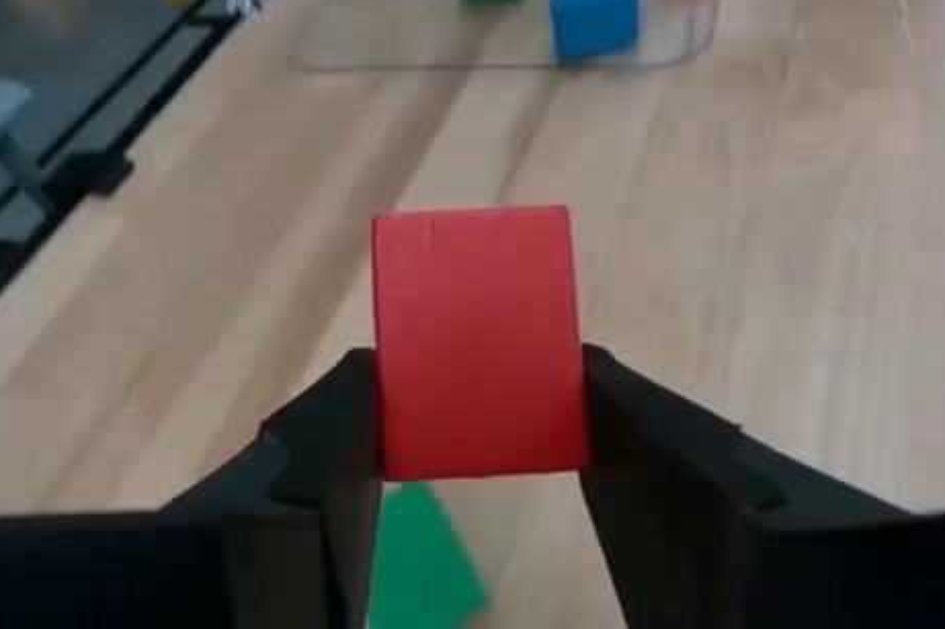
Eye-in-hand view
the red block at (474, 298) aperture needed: 2.9 cm.
